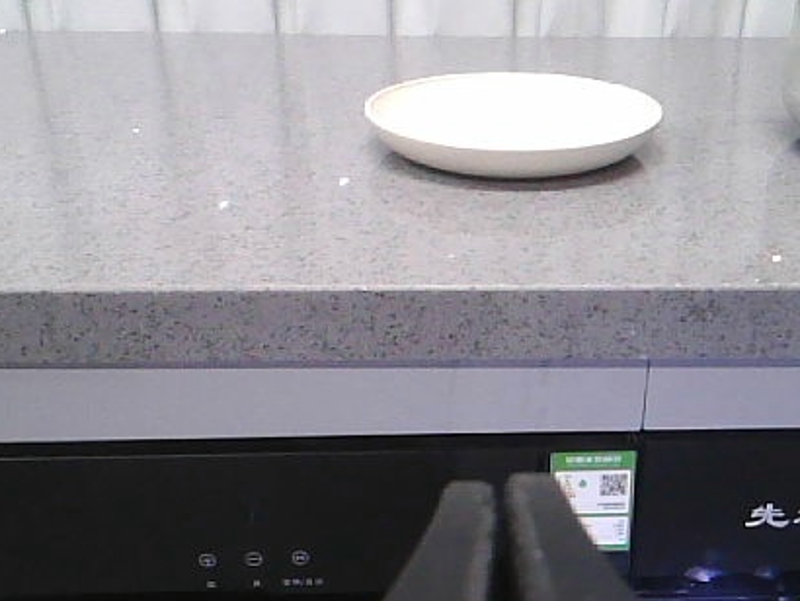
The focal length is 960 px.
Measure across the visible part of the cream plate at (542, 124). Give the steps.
Physical size ≈ 17.6 cm
Endpoints: (373, 124), (656, 124)
Apparent size = 656 - 373 = 283 px
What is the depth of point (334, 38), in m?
1.036
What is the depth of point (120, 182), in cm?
57.4
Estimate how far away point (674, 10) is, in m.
1.061
